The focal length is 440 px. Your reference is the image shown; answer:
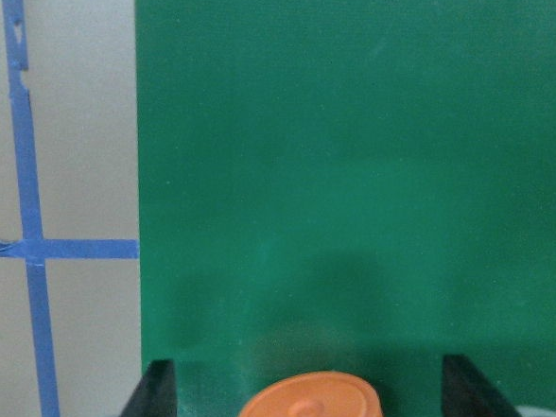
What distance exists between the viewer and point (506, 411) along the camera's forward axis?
0.111m

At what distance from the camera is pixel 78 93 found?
211mm

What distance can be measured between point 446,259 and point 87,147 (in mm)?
171

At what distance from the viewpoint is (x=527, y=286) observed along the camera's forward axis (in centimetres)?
15.0

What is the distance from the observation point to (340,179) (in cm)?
14.6

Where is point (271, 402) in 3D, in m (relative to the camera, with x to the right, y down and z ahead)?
(-0.002, 0.064, 0.145)

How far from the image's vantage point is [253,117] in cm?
14.3

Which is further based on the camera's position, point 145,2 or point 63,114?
point 63,114

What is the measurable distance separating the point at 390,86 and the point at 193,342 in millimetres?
109

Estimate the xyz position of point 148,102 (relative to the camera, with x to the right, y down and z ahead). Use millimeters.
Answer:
(-42, -34, 142)

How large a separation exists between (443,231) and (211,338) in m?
0.088

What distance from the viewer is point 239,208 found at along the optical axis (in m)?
0.147

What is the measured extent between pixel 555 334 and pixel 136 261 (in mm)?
182

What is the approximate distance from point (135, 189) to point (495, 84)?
0.162m

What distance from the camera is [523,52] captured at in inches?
5.49

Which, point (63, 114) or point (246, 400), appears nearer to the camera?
point (246, 400)

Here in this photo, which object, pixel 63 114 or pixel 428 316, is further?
pixel 63 114

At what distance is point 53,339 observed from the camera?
0.229 m

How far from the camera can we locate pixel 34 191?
218mm

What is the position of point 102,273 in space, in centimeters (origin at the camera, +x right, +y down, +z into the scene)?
(-8.9, 3.3, 22.4)

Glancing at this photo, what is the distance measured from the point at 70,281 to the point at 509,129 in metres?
0.209
